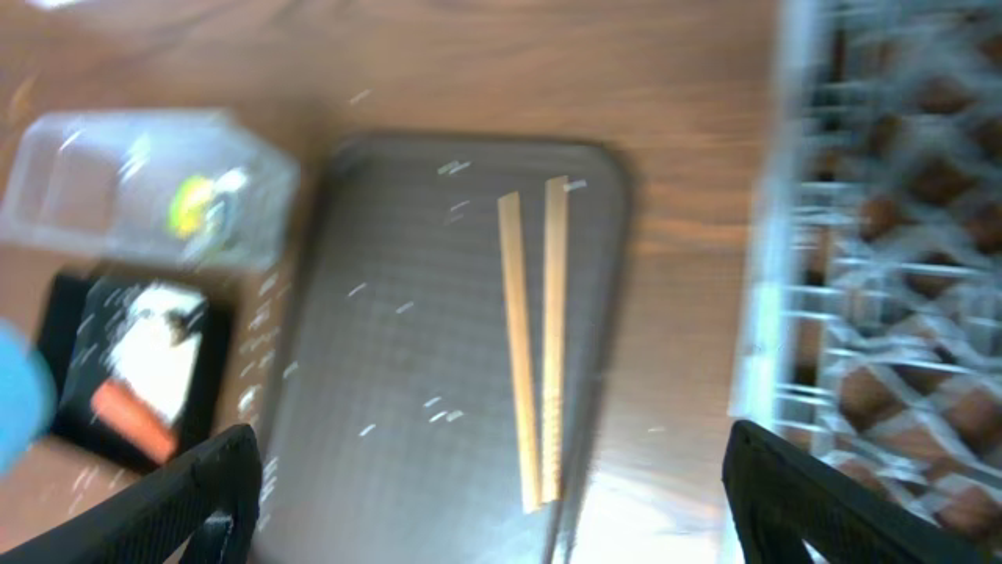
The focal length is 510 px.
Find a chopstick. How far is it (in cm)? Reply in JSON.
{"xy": [509, 204], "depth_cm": 41.3}
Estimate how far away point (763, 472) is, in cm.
8.8
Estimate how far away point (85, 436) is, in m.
0.57
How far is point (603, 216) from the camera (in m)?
0.38
